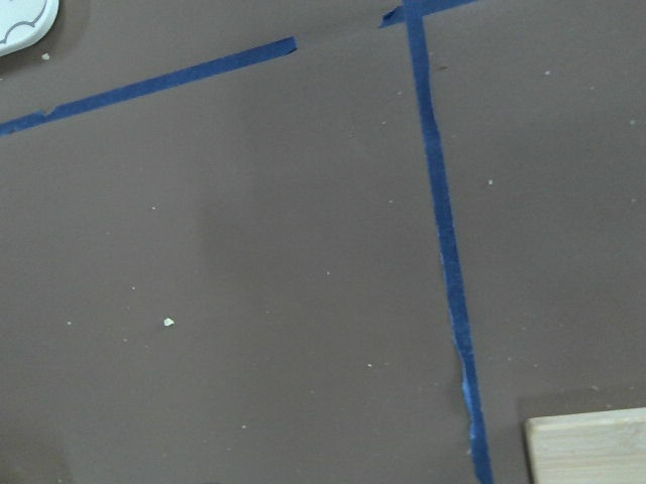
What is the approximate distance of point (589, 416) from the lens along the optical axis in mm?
247

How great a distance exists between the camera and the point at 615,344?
25.0 centimetres

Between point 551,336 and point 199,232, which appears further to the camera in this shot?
point 199,232

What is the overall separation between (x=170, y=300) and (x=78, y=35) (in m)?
0.204

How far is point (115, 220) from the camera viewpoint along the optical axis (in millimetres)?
329

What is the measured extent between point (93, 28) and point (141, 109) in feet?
0.239

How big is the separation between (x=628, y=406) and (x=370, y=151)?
0.654 feet

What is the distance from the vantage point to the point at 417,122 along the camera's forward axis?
0.276m

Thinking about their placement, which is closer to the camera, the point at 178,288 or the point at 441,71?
the point at 441,71

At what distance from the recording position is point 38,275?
34.6 cm

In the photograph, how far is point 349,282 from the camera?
0.942 feet

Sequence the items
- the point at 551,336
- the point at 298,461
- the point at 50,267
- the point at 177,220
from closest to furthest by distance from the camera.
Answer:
the point at 551,336, the point at 298,461, the point at 177,220, the point at 50,267

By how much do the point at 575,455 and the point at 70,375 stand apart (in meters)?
0.331

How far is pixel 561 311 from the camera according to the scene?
257 millimetres

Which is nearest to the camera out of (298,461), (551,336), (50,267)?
(551,336)

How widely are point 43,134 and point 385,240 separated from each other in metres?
0.264

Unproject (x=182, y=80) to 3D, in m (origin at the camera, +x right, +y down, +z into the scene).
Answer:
(-0.096, -0.108, 0.315)

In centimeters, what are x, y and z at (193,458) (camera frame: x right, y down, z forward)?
(-8.8, 14.7, 31.5)

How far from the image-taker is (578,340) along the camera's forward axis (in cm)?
25.5

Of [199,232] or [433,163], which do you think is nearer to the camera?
[433,163]

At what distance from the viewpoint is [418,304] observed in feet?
0.907

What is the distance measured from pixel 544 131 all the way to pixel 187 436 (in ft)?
0.967

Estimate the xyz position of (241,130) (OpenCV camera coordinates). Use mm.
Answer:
(-54, -72, 305)
